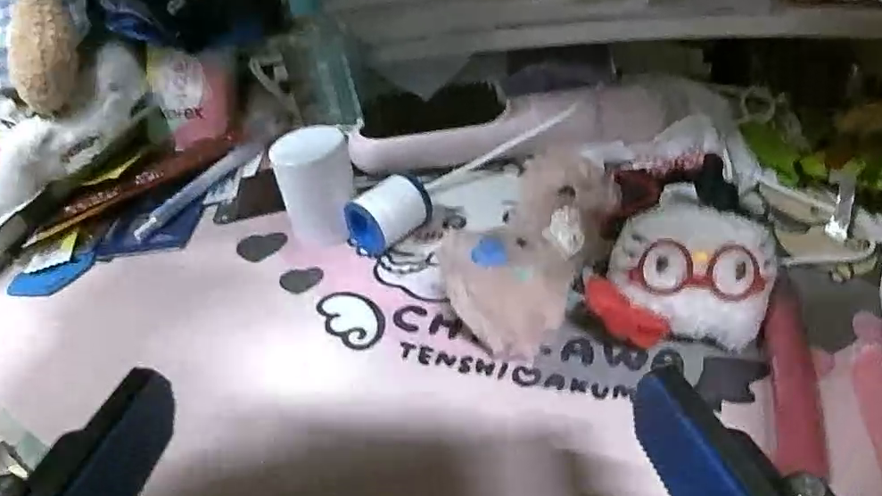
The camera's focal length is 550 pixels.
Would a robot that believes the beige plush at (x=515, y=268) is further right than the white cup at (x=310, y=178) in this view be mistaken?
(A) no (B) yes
A
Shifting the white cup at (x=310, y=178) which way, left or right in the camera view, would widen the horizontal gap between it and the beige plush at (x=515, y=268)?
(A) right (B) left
B
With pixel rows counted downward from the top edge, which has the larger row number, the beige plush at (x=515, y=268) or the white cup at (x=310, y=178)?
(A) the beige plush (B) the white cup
A
